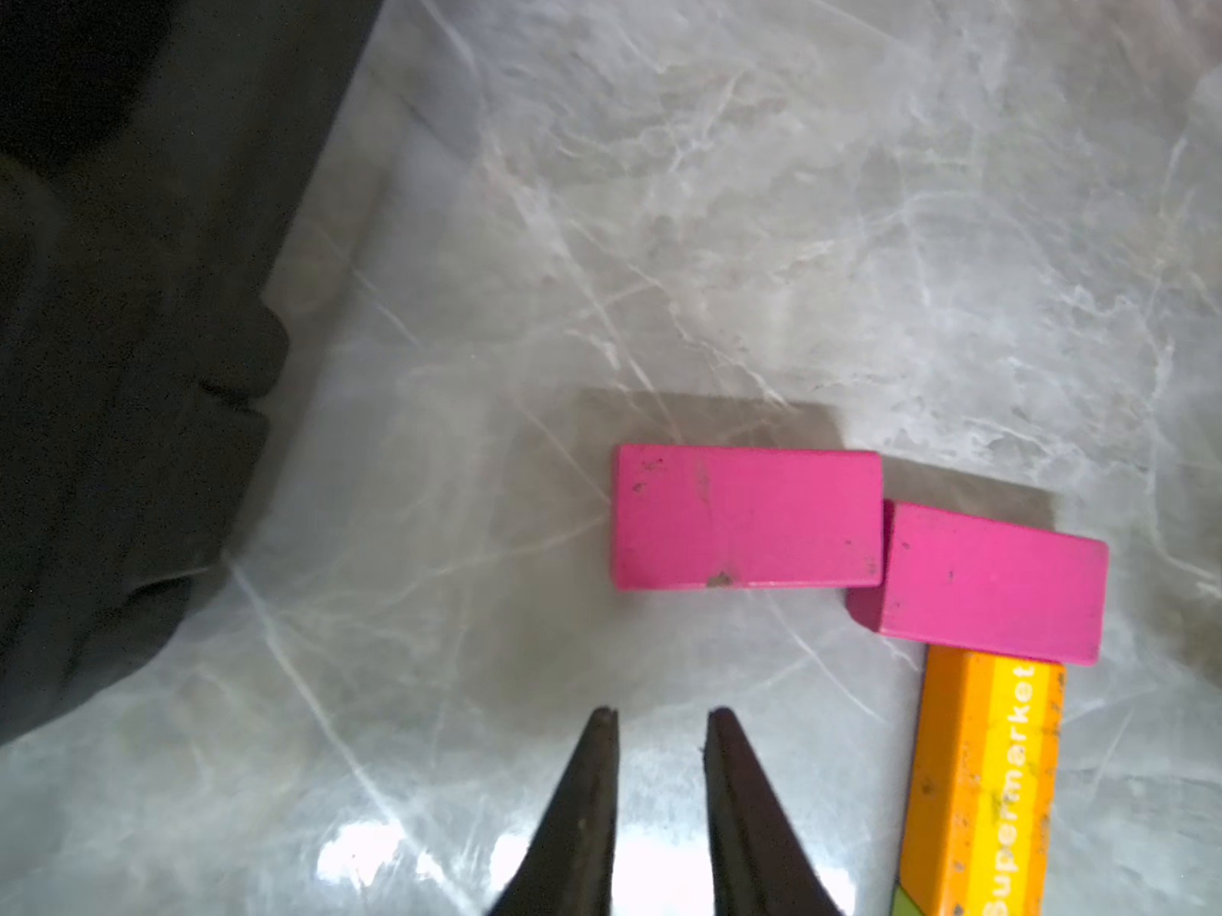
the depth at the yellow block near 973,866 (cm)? ~11.8 cm
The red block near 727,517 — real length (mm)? ~60 mm
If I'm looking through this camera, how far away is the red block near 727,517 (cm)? ~11.0 cm
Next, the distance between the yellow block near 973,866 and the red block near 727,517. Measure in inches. ~3.7 in
